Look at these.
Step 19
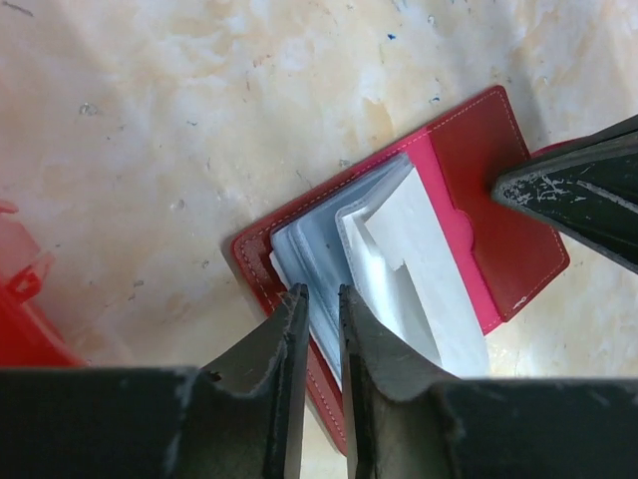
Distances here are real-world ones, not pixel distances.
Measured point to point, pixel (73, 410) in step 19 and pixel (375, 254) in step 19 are 122mm apart.
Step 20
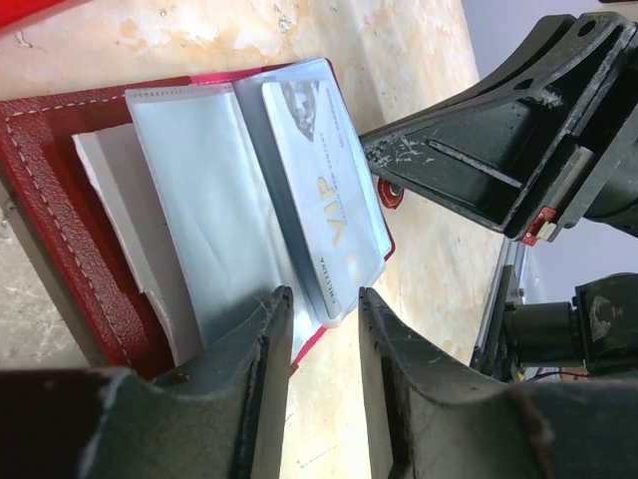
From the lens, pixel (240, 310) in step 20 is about 131mm away.
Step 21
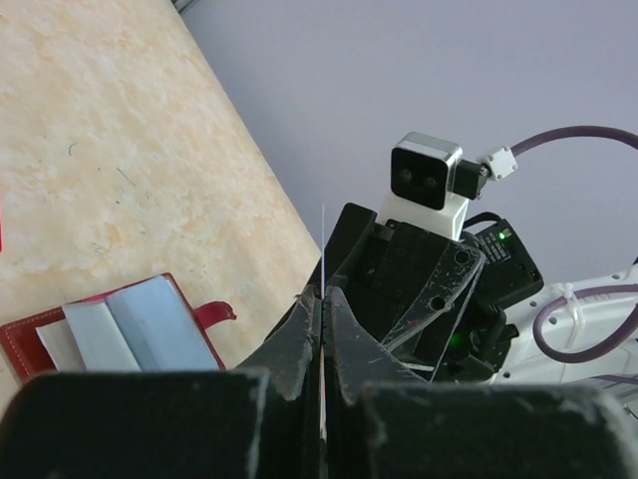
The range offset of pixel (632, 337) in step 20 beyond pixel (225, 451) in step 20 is 282mm.
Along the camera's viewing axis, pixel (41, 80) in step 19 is 124mm out.
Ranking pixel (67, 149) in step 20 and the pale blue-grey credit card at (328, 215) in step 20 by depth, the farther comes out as the pale blue-grey credit card at (328, 215) in step 20.
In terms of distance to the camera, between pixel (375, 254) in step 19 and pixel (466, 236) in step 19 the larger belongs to pixel (466, 236) in step 19.
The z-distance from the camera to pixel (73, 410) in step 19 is 32mm.
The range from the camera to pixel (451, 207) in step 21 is 288mm.
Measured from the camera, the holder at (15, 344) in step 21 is 249mm away.
